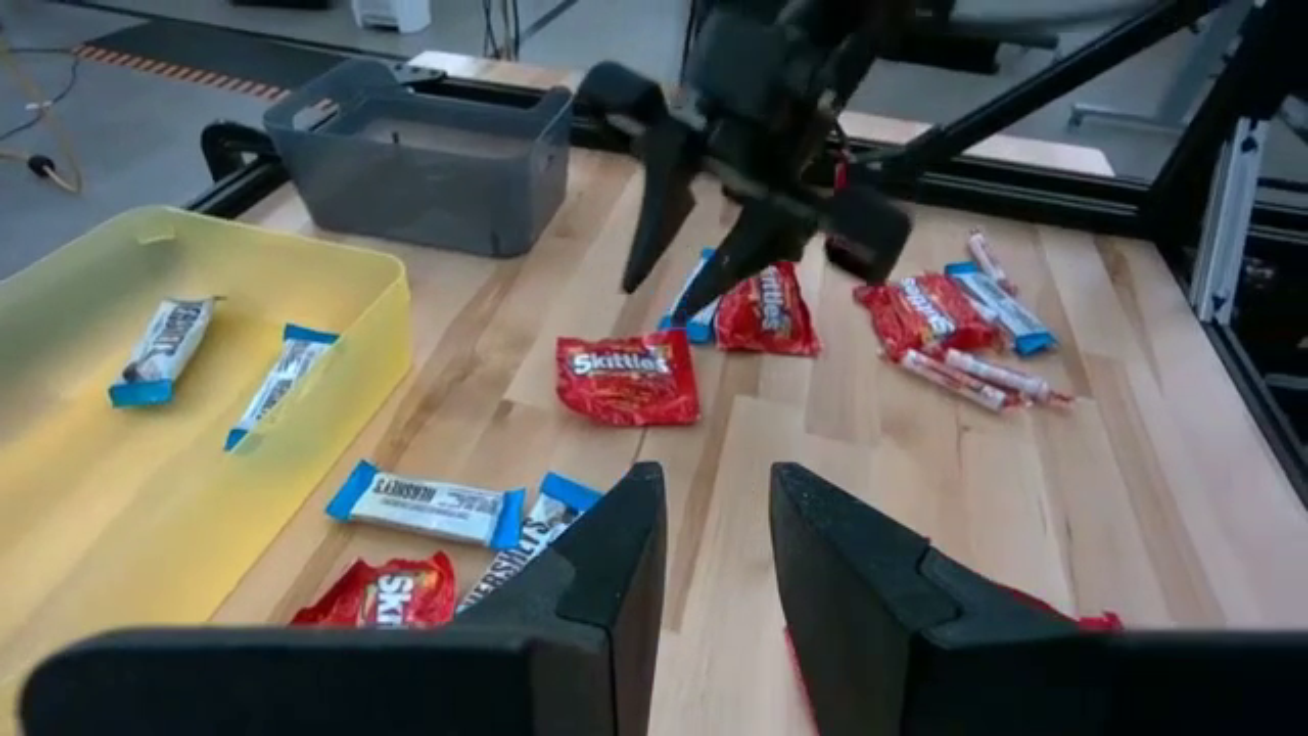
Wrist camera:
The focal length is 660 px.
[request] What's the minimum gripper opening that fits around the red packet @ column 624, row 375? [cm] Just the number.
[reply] 8.0
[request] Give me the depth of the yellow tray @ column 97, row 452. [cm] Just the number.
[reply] 34.2
